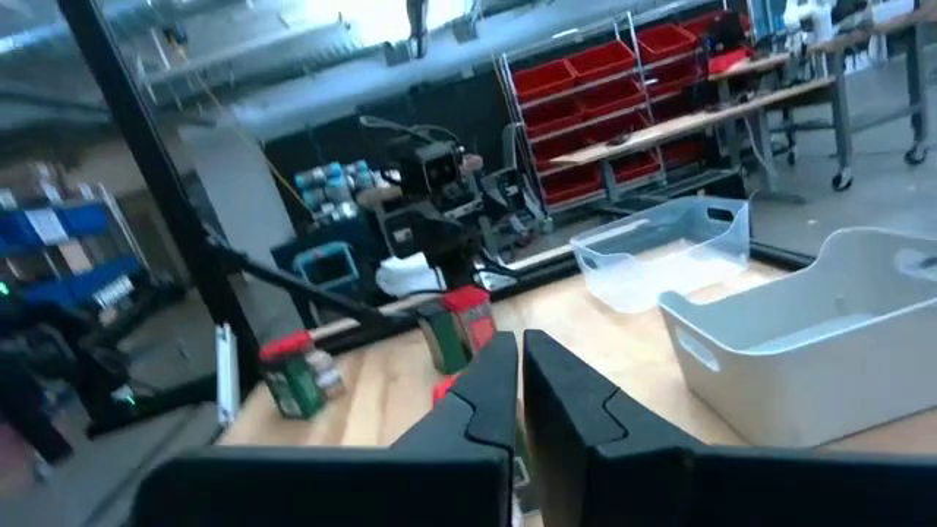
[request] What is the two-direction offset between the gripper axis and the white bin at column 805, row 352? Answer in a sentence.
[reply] In the end effector's frame, pointing the fingers straight at the white bin at column 805, row 352 calls for a shift of 0.189 m to the right and 0.093 m down.
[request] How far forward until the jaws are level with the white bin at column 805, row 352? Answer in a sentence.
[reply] Moving straight along its axis, the tool tip reaches the level of the white bin at column 805, row 352 after 0.150 m.
